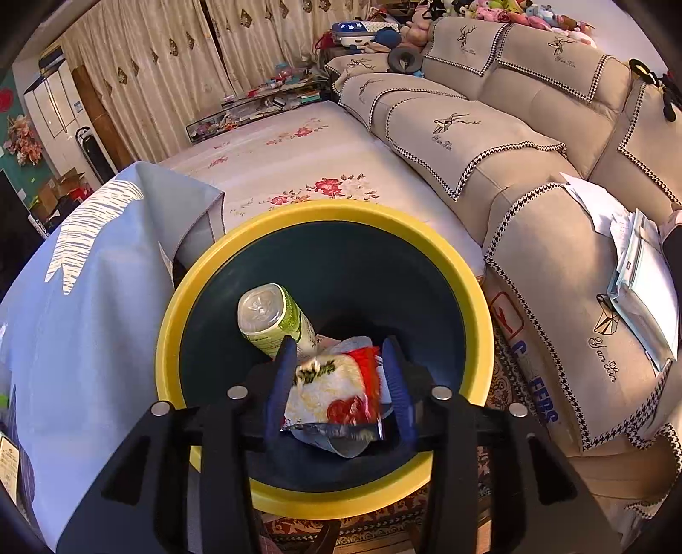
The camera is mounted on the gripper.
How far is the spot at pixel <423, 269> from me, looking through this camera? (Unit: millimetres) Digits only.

195

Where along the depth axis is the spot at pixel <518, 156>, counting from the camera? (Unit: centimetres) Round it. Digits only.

59

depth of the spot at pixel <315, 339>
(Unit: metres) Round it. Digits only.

0.28

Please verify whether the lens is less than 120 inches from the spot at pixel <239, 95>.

yes

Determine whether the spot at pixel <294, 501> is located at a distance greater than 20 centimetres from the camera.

no

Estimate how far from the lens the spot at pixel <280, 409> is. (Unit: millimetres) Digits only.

77

